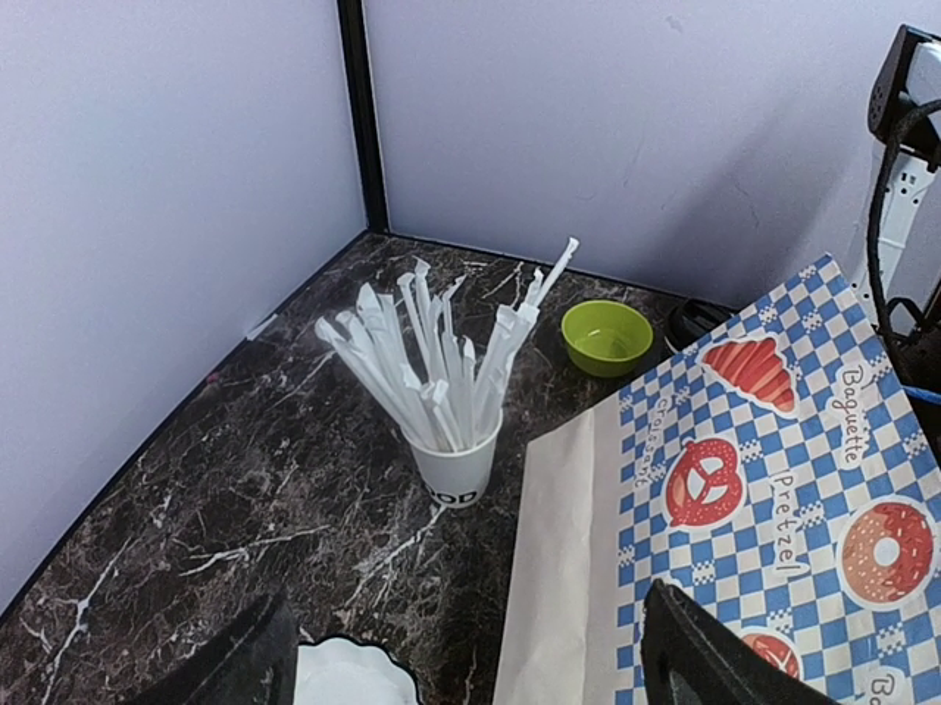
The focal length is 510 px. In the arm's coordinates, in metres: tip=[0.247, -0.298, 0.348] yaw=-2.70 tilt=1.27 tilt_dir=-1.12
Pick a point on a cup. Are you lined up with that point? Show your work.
Cup: at (456, 478)
Spot straight below the gripper: below the picture
Offset right in the picture ~ -0.018 m
Offset up in the picture ~ 0.220 m
Picture right, in the arm's axes = (cos(yaw), sin(yaw)) = (cos(-2.70), sin(-2.70)) = (-0.904, -0.427)
Picture up, in the arm's axes = (-sin(yaw), cos(yaw)) = (0.427, -0.904)
Move = offset right * picture right + offset up * picture up = -0.018 * (-0.904, -0.427) + 0.220 * (0.427, -0.904) = (0.110, -0.191) m
Goal = tip + move = (0.247, -0.298) + (0.110, -0.191) = (0.357, -0.489) m
Distance to move = sqrt(0.110**2 + (-0.191)**2) = 0.220 m
Lined up (within 0.02 m)? 0.220 >= 0.02, so no
